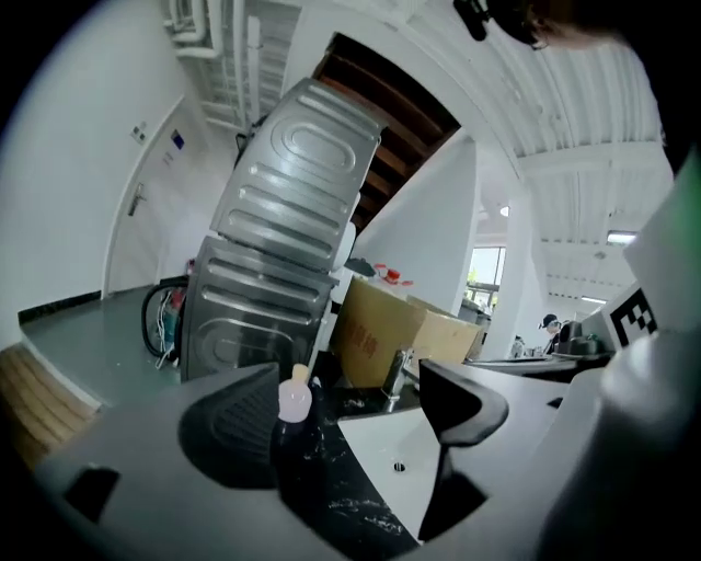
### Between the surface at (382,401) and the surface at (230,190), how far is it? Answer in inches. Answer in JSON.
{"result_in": 32.2}

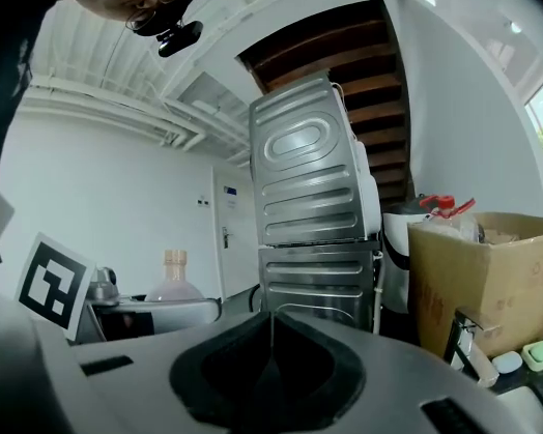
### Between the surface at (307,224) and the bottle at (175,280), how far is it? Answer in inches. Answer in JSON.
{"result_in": 21.0}

